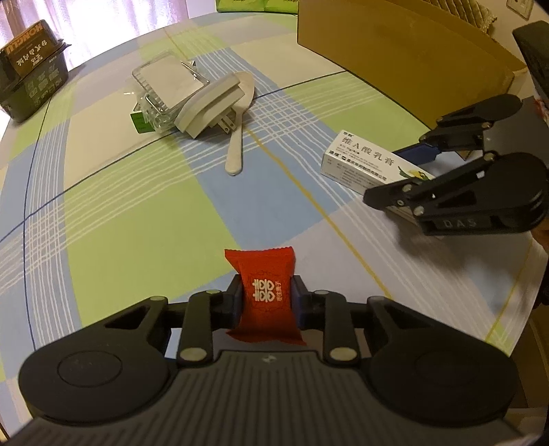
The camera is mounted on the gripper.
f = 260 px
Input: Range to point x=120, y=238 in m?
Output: The distance between the lens and point x=120, y=238 is 0.192 metres.
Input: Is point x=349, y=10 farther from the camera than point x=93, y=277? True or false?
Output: True
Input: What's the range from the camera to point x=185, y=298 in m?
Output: The distance between the lens and point x=185, y=298 is 0.168 metres.
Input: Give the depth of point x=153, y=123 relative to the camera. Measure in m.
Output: In this image, the depth of point x=153, y=123 is roughly 0.227 metres.
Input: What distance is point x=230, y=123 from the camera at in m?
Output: Point x=230, y=123 sits 0.244 metres from the camera.
